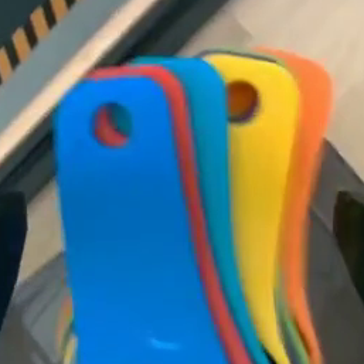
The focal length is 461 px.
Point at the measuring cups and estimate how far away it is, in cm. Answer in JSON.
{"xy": [183, 220], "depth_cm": 11.0}
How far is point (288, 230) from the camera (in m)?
0.117
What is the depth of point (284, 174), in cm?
11.0
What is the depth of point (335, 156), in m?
0.192
